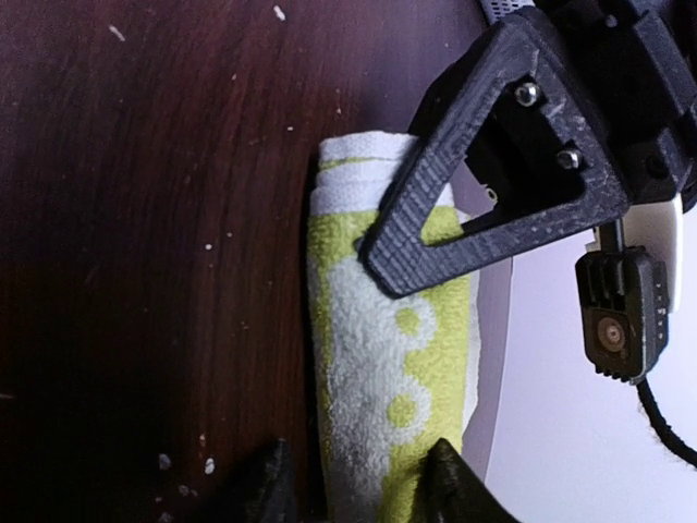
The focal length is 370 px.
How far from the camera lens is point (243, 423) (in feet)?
0.27

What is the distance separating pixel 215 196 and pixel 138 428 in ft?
0.17

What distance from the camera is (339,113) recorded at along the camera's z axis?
11.6cm

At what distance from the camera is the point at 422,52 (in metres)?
0.19

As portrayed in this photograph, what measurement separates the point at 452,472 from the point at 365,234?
0.06 meters

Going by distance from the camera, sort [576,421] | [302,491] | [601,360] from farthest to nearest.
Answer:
1. [576,421]
2. [601,360]
3. [302,491]

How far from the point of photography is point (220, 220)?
0.08m

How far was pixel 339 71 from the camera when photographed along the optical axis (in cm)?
11.4

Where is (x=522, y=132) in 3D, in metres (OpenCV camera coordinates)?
(0.048, -0.036, 0.094)

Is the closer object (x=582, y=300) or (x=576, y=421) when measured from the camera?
(x=582, y=300)

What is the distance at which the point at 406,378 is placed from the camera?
8.9 cm

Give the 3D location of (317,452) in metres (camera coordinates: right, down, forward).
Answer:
(-0.012, 0.063, 0.109)

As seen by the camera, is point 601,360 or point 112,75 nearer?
point 112,75

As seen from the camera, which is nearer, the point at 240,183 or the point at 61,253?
the point at 61,253

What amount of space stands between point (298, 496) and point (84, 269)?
0.09m

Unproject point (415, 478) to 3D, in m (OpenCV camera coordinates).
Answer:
(0.016, 0.058, 0.086)

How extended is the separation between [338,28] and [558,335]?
58.3 centimetres

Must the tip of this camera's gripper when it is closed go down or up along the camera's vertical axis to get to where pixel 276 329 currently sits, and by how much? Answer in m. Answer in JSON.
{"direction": "up", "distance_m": 0.036}

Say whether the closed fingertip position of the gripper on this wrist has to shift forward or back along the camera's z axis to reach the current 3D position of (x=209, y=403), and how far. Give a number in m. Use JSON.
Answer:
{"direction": "back", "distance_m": 0.019}

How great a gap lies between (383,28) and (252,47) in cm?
9.1

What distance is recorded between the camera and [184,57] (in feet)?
0.21

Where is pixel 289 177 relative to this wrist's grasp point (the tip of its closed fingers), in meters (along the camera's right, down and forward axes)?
(-0.019, -0.076, 0.004)

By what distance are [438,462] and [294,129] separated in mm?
93

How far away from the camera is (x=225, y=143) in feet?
0.25

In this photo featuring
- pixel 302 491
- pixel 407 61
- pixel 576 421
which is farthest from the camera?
pixel 576 421

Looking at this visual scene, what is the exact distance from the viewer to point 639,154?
0.08 meters

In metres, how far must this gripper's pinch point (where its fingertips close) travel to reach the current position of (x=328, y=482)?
0.01
